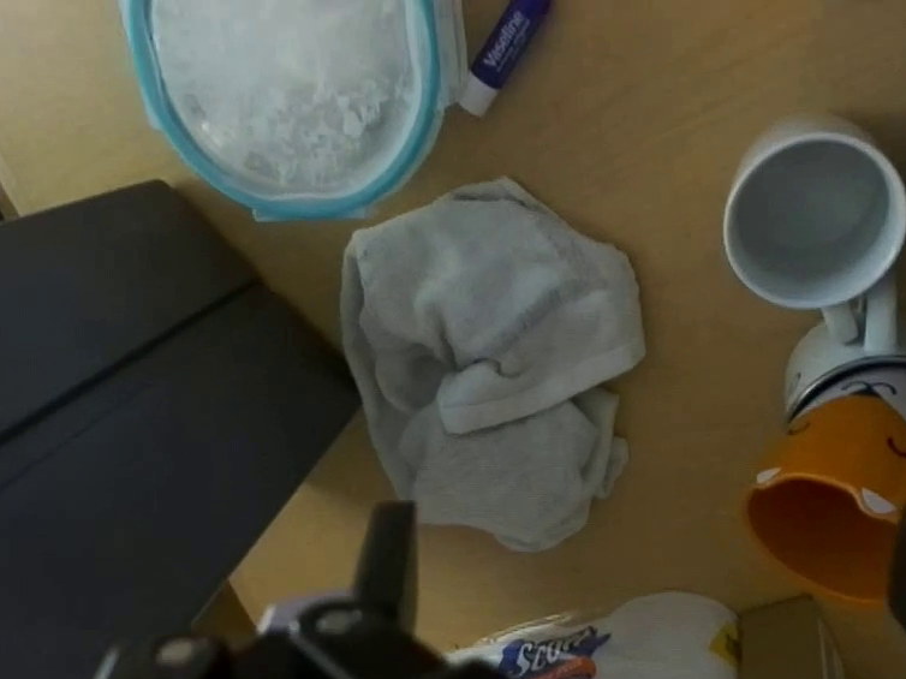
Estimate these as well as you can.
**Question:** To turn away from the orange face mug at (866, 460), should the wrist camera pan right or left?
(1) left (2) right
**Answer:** (1)

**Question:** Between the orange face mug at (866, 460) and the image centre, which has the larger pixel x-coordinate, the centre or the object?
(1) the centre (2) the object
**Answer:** (2)

